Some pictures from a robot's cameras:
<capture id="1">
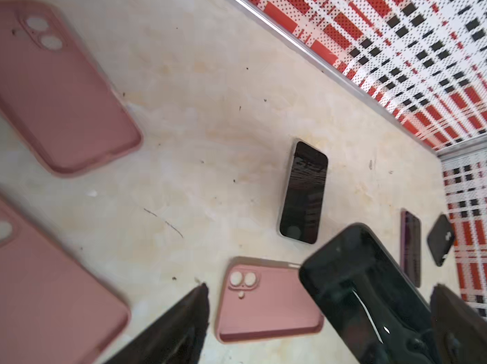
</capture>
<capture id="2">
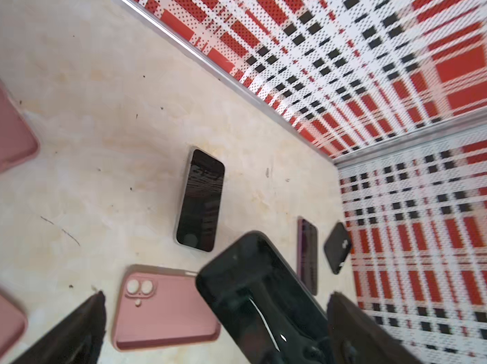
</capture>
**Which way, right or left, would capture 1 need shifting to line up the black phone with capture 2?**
left

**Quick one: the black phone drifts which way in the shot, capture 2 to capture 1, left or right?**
right

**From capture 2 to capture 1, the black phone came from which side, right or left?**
left

